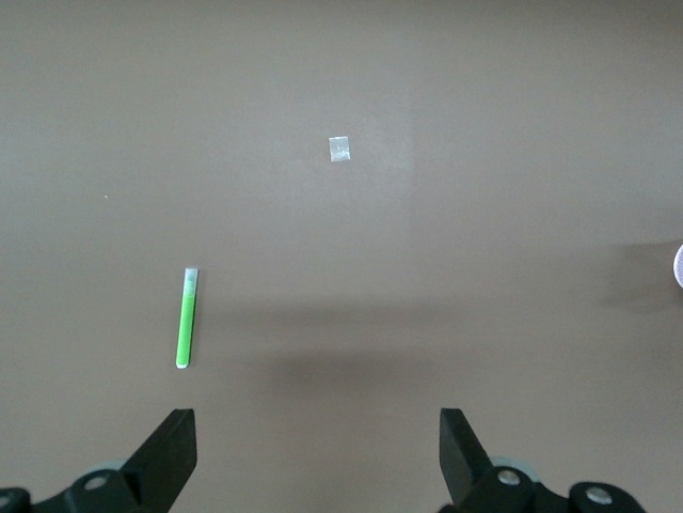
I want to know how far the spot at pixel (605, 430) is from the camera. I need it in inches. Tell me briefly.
It's roughly 22.2 inches from the lens.
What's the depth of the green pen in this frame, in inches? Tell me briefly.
Roughly 21.0 inches.
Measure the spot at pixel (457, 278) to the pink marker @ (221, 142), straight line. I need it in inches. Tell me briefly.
I don't see the pink marker anywhere in the frame.
